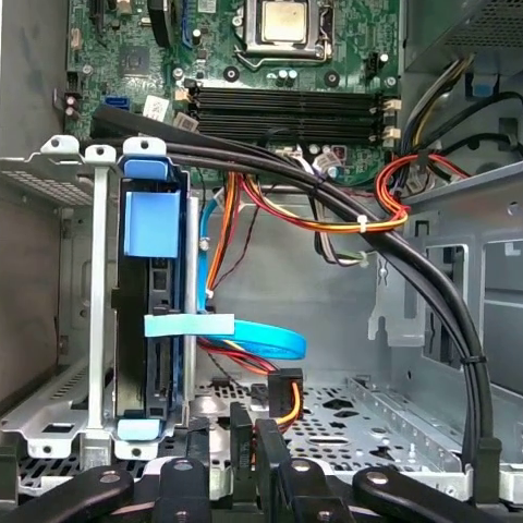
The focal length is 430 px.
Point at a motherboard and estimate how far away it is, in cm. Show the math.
Pixel: (275, 73)
Edge pixels: (65, 93), (396, 93)
Size in pixels = 396 - 65 = 331 px
Actual size ~ 24.1 cm
Depth = focal length * actual size / size in pixels = 430 * 24.1 / 331 = 31.3 cm
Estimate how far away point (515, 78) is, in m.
0.331
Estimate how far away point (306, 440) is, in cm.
22.4
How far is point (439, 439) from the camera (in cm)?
21.5
